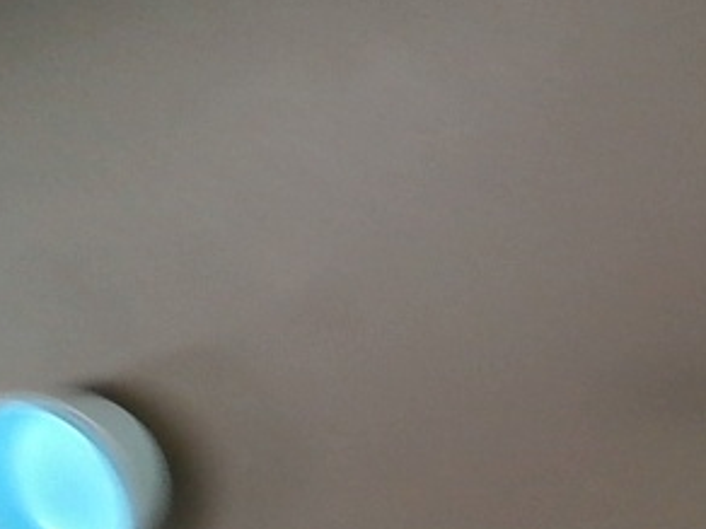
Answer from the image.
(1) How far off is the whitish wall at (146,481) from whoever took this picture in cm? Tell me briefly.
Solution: The camera is 55 cm from the whitish wall at (146,481).
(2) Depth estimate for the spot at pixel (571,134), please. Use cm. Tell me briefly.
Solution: Maybe 46 cm.
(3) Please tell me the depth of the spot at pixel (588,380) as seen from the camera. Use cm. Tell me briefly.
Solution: Close to 47 cm.
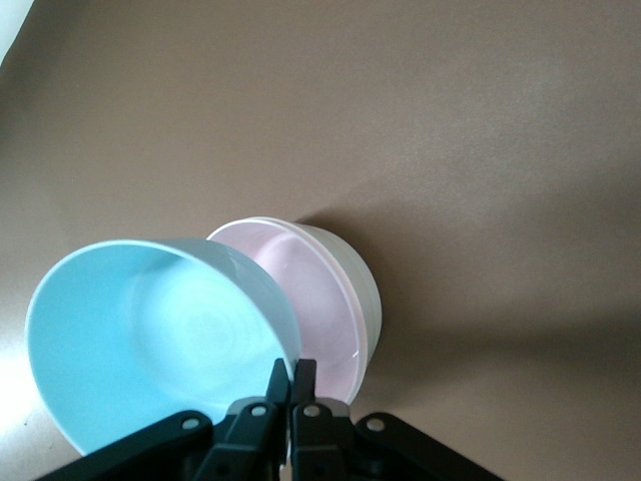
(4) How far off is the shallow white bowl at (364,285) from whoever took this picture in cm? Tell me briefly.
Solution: The camera is 21 cm from the shallow white bowl at (364,285).
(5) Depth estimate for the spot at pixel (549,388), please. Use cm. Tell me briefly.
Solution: Maybe 19 cm.
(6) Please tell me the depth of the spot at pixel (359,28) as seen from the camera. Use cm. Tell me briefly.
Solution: Close to 21 cm.
